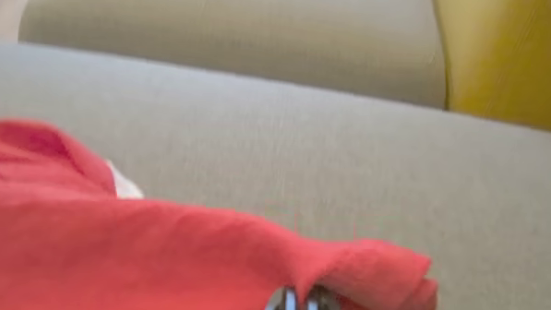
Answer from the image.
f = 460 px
The scene depth at the spot at pixel (x=141, y=37) is 0.599m.
The estimated depth of the spot at pixel (x=167, y=244) from the camera is 0.173m.
When the spot at pixel (x=424, y=49) and the spot at pixel (x=528, y=161) are compared by camera distance, the farther is the spot at pixel (x=424, y=49).
